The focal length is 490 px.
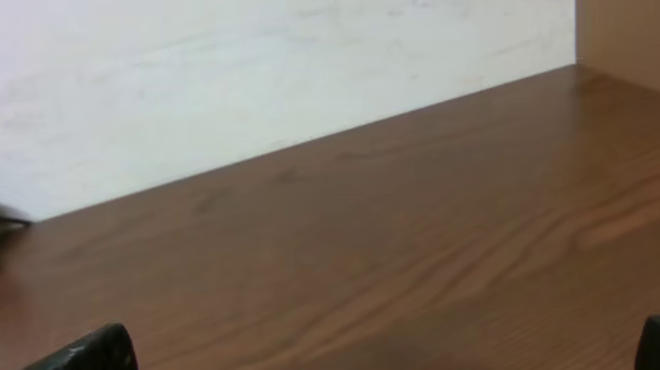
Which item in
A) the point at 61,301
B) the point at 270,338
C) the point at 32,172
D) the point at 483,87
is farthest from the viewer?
the point at 483,87

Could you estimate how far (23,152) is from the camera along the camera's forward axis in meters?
0.558

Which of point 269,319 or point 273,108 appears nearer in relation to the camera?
point 269,319

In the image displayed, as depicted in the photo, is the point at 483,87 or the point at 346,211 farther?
the point at 483,87

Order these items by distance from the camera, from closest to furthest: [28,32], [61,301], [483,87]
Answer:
[61,301], [28,32], [483,87]

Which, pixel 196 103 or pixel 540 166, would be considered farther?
pixel 196 103

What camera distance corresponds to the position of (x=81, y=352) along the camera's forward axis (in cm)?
8.4

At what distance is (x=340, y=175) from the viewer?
539 millimetres

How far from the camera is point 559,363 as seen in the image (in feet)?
0.903

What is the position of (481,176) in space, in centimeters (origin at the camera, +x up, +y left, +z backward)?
(0.8, -15.2, -47.8)

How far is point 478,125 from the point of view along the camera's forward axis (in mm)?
580

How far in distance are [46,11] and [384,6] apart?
0.354 meters

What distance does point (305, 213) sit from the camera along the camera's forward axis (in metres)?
0.486

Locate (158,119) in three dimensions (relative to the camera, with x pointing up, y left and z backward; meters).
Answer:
(0.075, 0.192, -0.578)

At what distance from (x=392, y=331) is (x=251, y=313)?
0.366ft

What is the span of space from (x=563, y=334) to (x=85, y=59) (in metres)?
0.516

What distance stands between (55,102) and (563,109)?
57.1 cm

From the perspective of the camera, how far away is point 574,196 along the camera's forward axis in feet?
1.360

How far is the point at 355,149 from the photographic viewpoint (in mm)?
590

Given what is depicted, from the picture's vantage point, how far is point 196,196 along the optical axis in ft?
1.859

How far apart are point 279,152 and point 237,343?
313 mm

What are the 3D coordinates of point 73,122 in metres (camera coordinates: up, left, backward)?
(0.068, 0.274, -0.558)

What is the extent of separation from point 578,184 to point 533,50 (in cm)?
30.4
